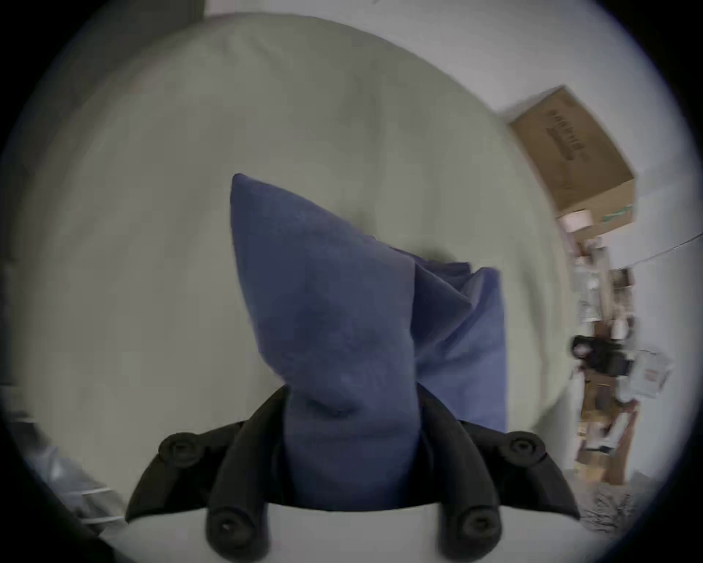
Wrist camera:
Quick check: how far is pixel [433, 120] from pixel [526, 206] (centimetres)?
29.4 cm.

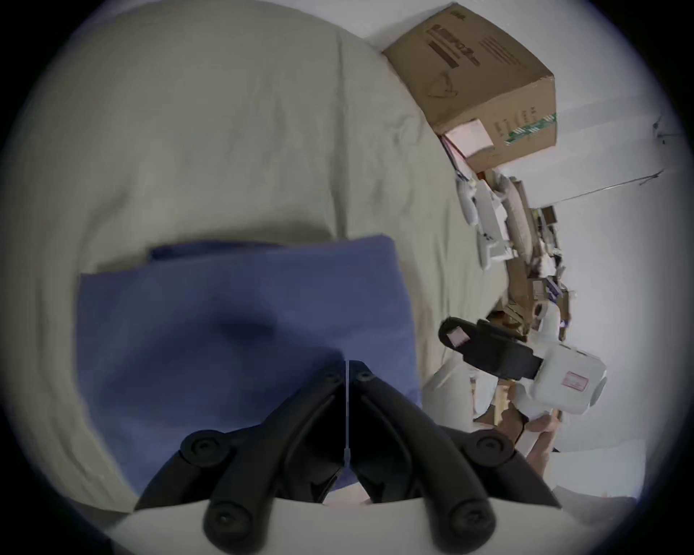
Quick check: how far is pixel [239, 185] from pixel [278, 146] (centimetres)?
6.2 cm.

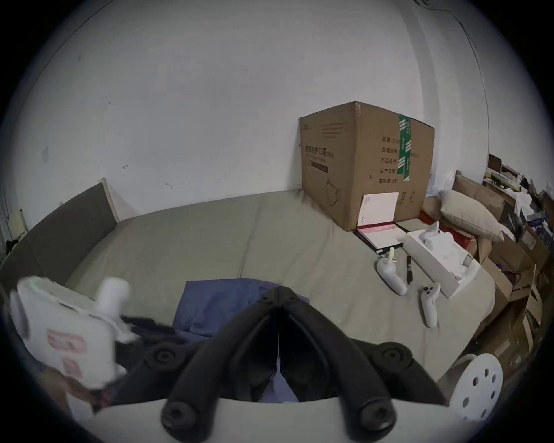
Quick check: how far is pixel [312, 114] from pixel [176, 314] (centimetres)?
100.6 cm.

